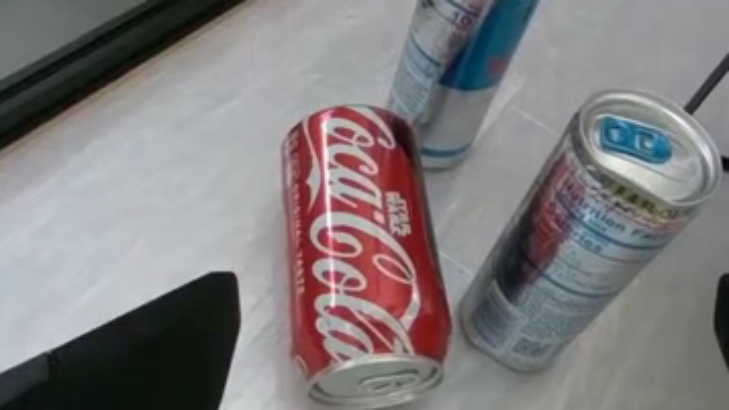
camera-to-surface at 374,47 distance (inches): 16
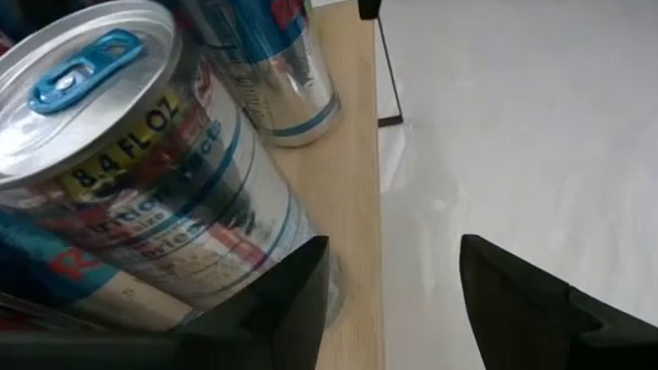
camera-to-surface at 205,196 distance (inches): 4
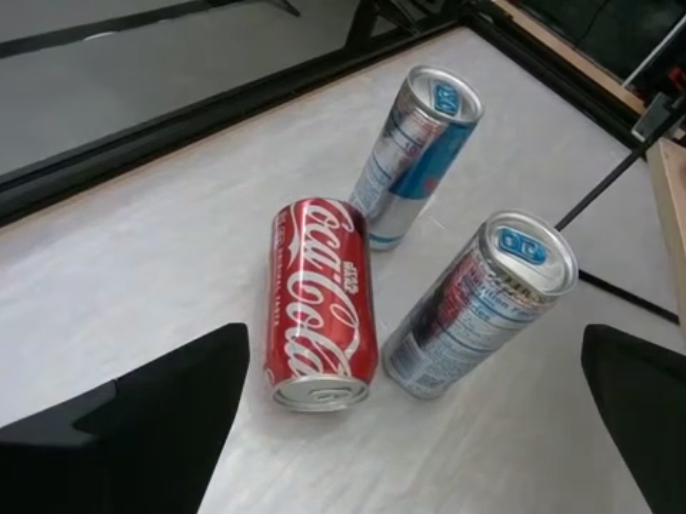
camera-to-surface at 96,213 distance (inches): 12
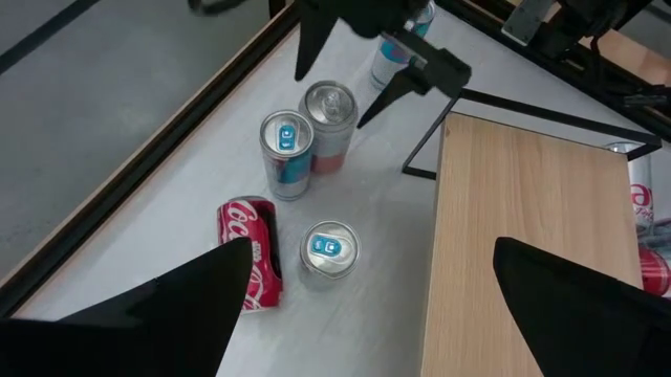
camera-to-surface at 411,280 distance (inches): 17
